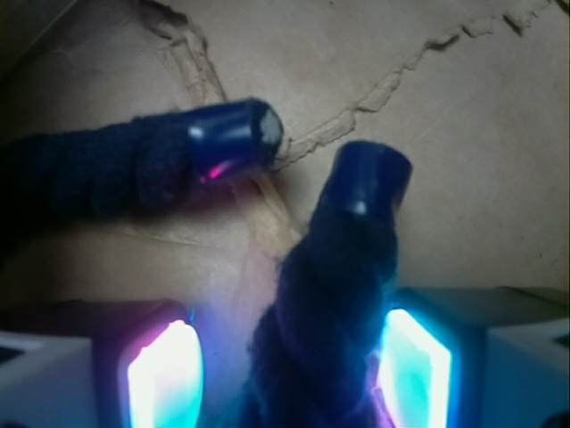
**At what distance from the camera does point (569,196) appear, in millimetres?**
87

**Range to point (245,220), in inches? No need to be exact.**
4

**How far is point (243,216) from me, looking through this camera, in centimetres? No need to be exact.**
9

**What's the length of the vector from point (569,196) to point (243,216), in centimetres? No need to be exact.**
11

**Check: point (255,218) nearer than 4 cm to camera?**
No.

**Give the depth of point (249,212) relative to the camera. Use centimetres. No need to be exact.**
9

